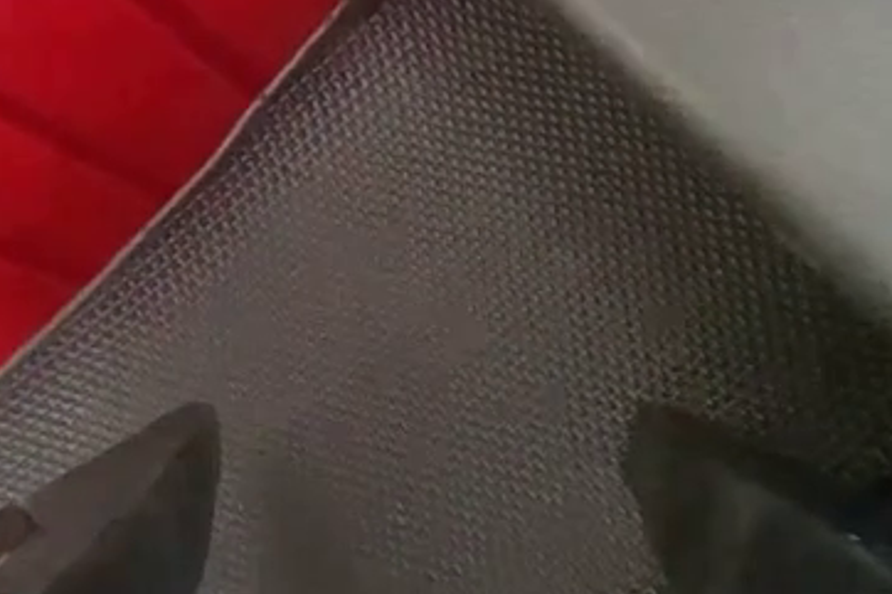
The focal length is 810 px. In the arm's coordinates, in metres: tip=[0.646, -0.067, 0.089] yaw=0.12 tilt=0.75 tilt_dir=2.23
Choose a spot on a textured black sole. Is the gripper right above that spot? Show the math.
Textured black sole: pixel (442, 341)
Going straight down, the gripper lands at: (455, 451)
Error right in the image ~ -0.001 m
Error up in the image ~ 0.016 m
Image right, in the arm's axes = (cos(yaw), sin(yaw)) = (cos(0.12), sin(0.12)) = (0.993, 0.120)
Image up, in the arm's axes = (-sin(yaw), cos(yaw)) = (-0.120, 0.993)
Move = error right * image right + error up * image up = -0.001 * (0.993, 0.120) + 0.016 * (-0.120, 0.993) = (-0.003, 0.016) m
New position = tip + move = (0.646, -0.067) + (-0.003, 0.016) = (0.643, -0.051) m
Distance to move = sqrt((-0.003)**2 + 0.016**2) = 0.016 m
Lined up (within 0.02 m)? 0.016 < 0.02, so yes
